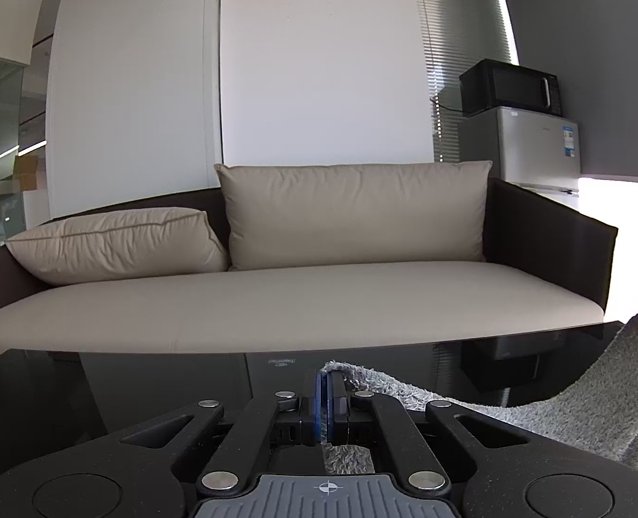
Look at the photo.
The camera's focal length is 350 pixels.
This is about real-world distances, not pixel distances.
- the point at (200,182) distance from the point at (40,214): 7.8 ft
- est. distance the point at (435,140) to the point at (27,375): 6.5 ft
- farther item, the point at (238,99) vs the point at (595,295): the point at (238,99)
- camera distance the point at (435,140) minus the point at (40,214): -2.4 ft
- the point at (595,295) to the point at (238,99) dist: 5.0 ft
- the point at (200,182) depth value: 4.9 ft
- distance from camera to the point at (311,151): 4.8 ft
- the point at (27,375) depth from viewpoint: 1.4 ft
